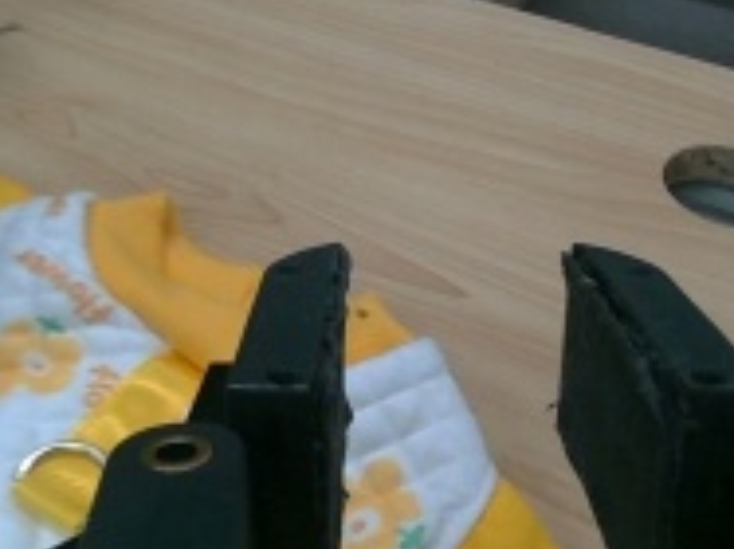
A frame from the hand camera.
1. Say the depth of point (92, 370). Measure in m.
Maybe 0.233 meters.
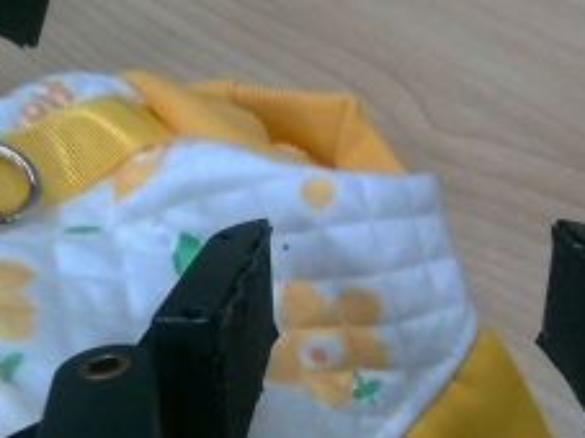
2. Say the depth of the yellow strap seen at (63, 142). Measure in m.
Maybe 0.132 meters.
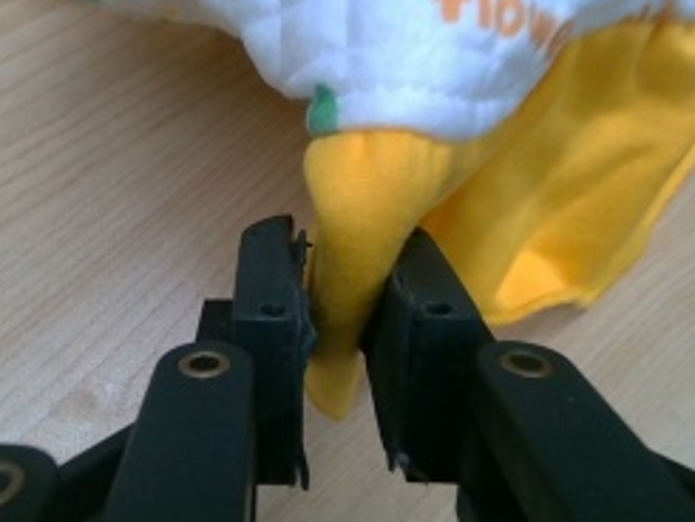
3. Say the depth of the white quilting seen at (489, 12). Measure in m.
Maybe 0.078 meters.
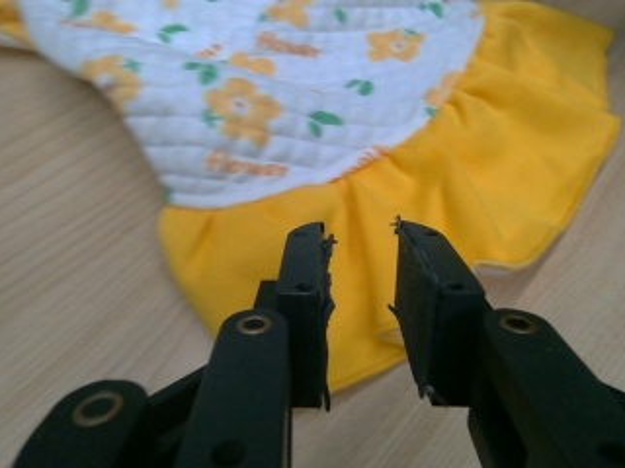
4. Say the depth of the yellow skirt seen at (500, 147). Measure in m.
Maybe 0.191 meters.
